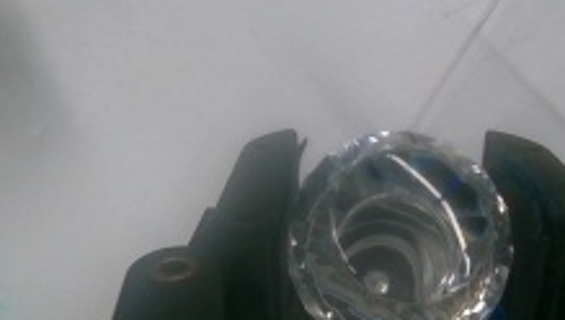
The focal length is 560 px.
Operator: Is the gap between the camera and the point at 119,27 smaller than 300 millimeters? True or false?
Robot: True.
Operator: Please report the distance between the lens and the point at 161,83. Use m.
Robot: 0.237 meters or so.
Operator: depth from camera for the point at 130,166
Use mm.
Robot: Its depth is about 217 millimeters.
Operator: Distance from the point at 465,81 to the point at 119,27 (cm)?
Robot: 15.3 centimeters
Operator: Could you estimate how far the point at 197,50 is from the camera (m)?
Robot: It's 0.247 meters away.
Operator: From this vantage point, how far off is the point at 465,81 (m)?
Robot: Roughly 0.235 meters from the viewpoint.
